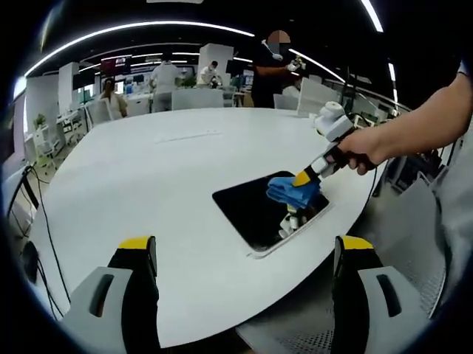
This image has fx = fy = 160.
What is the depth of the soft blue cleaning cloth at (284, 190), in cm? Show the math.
Physical size ≈ 10.9 cm
Edge pixels: (267, 188), (315, 196)
Size in pixels = √((315 - 267)² + (196 - 188)²) = 49 px
Distance from the camera = focal length · physical size / size in pixels = 160 · 10.9 / 49 = 35.6 cm
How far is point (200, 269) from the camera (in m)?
0.191
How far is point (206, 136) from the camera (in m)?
0.645
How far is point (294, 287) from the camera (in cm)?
17.4
